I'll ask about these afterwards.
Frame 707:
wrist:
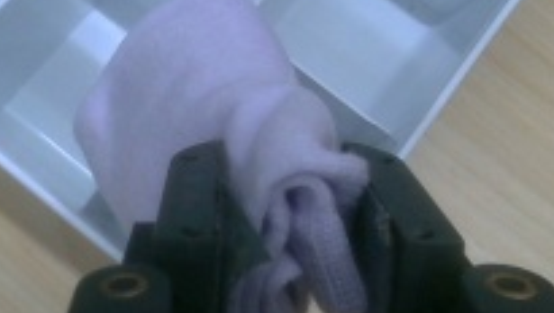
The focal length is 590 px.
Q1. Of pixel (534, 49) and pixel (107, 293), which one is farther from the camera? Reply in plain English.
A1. Given pixel (107, 293) and pixel (534, 49), the farther one from the lens is pixel (534, 49).

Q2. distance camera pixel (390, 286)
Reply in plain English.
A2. The estimated depth of pixel (390, 286) from the camera is 7.7 cm.

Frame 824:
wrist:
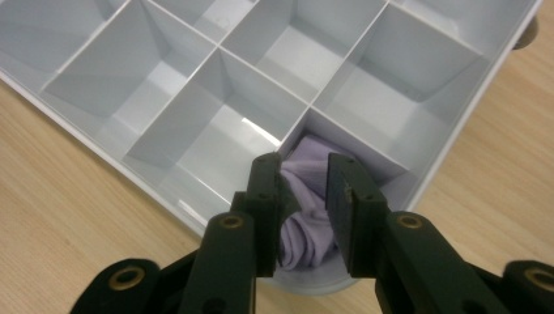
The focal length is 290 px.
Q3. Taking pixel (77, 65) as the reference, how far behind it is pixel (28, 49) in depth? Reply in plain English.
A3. Seen from the camera, pixel (28, 49) lies further off than pixel (77, 65) by about 3.0 cm.

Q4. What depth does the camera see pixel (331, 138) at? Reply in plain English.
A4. The range from the camera to pixel (331, 138) is 16.1 cm.

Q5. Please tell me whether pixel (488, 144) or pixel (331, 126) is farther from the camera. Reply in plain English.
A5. Comparing how far pixel (488, 144) and pixel (331, 126) are from the camera, the farther is pixel (488, 144).

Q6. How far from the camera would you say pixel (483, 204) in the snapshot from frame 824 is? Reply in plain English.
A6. In camera coordinates, pixel (483, 204) in the snapshot from frame 824 has a depth of 19.2 cm.

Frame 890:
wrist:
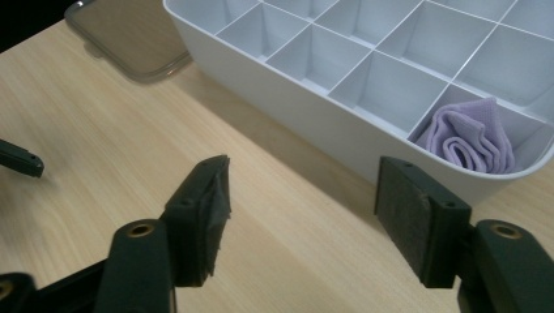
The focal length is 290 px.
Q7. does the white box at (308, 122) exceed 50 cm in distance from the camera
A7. no

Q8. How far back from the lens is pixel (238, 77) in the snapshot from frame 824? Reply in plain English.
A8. Pixel (238, 77) in the snapshot from frame 824 is at a depth of 17.8 cm.

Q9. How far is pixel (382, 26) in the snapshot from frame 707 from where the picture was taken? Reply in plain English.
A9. The z-distance from the camera to pixel (382, 26) in the snapshot from frame 707 is 25.3 cm.

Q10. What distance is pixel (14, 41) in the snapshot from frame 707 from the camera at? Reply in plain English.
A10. The camera is separated from pixel (14, 41) in the snapshot from frame 707 by 20.0 cm.

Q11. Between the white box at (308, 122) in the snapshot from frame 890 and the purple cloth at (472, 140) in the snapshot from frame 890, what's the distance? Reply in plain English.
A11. Straight-line distance, the white box at (308, 122) in the snapshot from frame 890 to the purple cloth at (472, 140) in the snapshot from frame 890: 10.4 cm.

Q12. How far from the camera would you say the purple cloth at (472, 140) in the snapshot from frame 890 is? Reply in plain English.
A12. In camera coordinates, the purple cloth at (472, 140) in the snapshot from frame 890 has a depth of 15.7 cm.

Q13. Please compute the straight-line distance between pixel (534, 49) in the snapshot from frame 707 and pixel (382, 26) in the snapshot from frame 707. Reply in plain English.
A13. Pixel (534, 49) in the snapshot from frame 707 and pixel (382, 26) in the snapshot from frame 707 are 6.8 cm apart.

